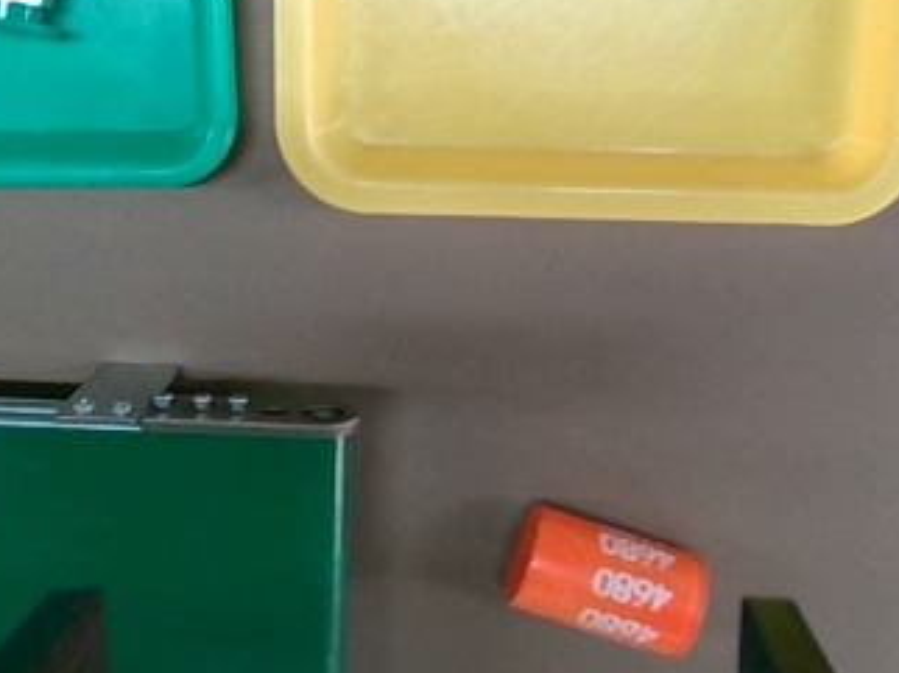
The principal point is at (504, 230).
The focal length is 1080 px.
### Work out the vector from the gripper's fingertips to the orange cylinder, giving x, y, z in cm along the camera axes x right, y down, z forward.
(5.8, 9.3, 30.4)

